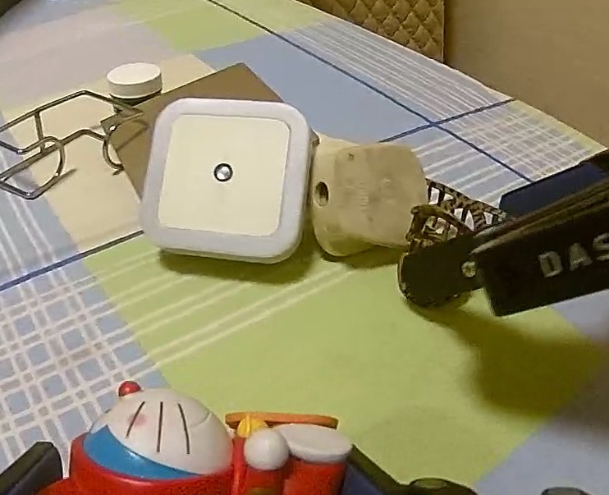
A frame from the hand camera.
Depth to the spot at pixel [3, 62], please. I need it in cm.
42.8 cm from the camera.

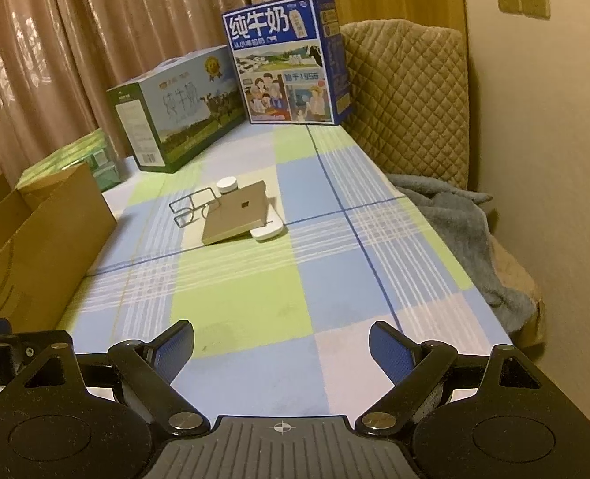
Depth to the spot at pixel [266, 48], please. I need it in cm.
59.5 cm from the camera.

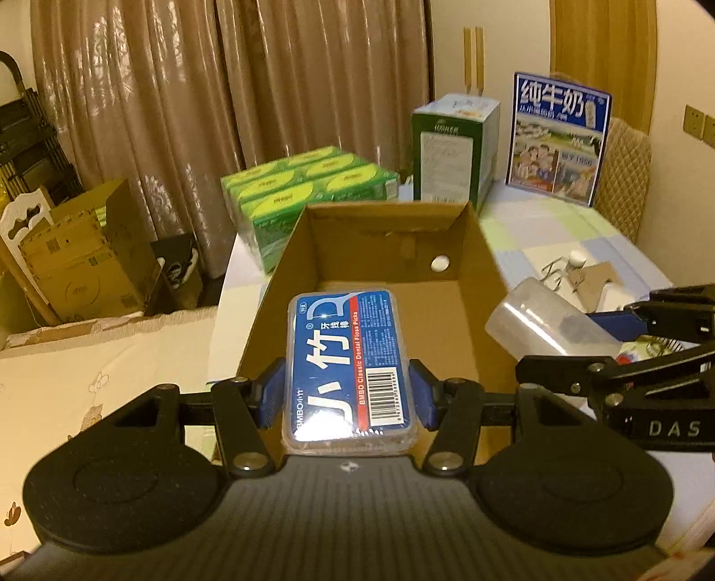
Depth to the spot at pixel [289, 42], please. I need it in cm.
113.4 cm from the camera.

